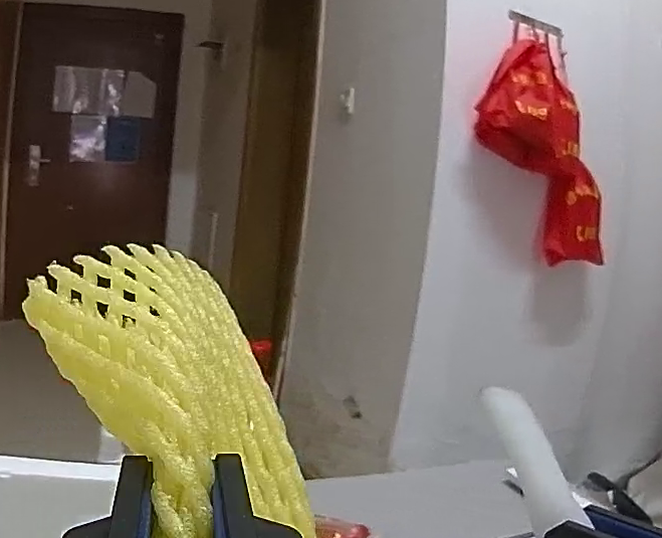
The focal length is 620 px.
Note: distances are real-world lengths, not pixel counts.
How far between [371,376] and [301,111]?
1210 millimetres

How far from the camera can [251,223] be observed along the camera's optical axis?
2.958 m

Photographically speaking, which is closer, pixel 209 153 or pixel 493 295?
pixel 493 295

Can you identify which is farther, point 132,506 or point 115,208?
point 115,208

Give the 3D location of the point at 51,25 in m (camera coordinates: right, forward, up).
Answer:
(-1.661, 3.381, 1.569)

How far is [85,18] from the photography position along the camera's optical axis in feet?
11.356

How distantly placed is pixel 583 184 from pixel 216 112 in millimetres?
2441

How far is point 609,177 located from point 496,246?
51.6 centimetres

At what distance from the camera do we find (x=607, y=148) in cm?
177.8

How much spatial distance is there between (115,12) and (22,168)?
3.832ft

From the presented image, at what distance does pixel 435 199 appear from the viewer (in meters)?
1.539

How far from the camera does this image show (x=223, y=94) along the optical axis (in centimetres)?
339.8

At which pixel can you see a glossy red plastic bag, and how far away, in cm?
(546, 136), 150.3 cm

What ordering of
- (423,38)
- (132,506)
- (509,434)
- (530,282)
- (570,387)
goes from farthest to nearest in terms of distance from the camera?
1. (570,387)
2. (530,282)
3. (423,38)
4. (509,434)
5. (132,506)

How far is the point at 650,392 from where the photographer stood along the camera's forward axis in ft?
6.870

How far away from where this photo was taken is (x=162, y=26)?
3669mm

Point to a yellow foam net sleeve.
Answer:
(175,377)

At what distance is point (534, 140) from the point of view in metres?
1.511

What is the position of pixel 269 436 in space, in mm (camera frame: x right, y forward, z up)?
(-13, 139, -39)
